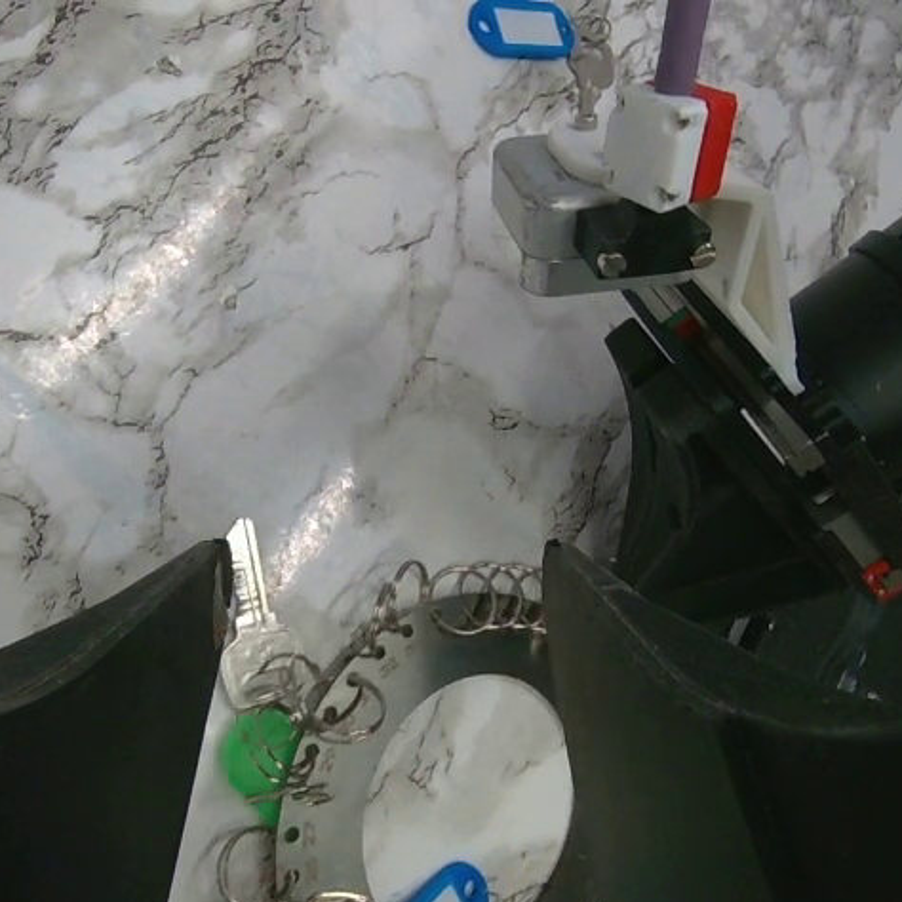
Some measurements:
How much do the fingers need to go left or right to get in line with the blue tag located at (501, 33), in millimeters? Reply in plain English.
That's 38mm right.
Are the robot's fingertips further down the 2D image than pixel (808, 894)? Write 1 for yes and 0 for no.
0.
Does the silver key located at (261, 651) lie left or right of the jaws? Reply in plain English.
Hmm, left.
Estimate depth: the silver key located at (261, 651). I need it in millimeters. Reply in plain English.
Roughly 213mm.
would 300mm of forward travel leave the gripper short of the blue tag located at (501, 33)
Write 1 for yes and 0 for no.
0
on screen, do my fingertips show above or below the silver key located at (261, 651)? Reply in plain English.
In the shot, the fingertips are above the silver key located at (261, 651).
